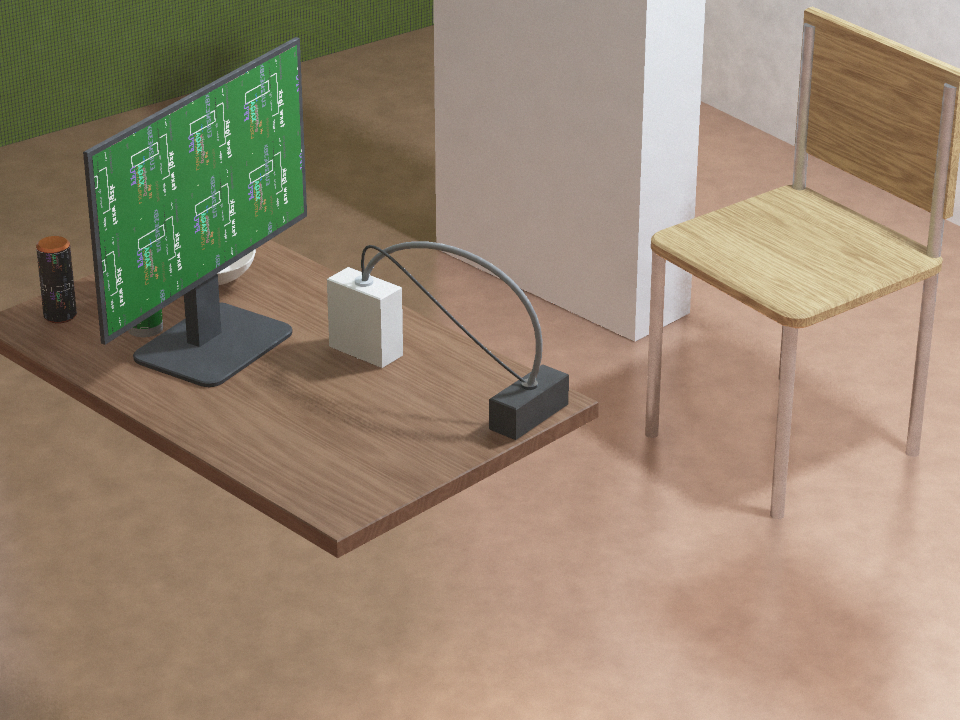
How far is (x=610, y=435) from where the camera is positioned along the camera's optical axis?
493.9cm

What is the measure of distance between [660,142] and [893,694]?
142.6 centimetres

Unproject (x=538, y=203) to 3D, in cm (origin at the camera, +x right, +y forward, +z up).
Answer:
(13.2, 534.2, 35.3)

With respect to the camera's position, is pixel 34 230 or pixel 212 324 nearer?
pixel 212 324

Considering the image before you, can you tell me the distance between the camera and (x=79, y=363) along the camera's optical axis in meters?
3.679

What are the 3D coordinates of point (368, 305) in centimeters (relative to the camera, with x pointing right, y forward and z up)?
(-17.1, 362.4, 8.3)

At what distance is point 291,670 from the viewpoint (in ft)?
13.936

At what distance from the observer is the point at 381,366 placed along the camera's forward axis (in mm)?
3661

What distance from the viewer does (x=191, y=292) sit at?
366.0 cm

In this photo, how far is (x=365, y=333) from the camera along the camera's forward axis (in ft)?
11.989

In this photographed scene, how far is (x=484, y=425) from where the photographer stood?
351.8 centimetres

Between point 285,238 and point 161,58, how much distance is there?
3.012 ft

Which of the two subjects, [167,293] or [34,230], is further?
[34,230]

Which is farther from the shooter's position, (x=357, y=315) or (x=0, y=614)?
(x=0, y=614)

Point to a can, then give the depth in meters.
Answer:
(56,279), 3.746 meters

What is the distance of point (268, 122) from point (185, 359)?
1.279 ft

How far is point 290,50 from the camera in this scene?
367.7 centimetres

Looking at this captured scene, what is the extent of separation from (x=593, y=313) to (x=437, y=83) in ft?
2.120
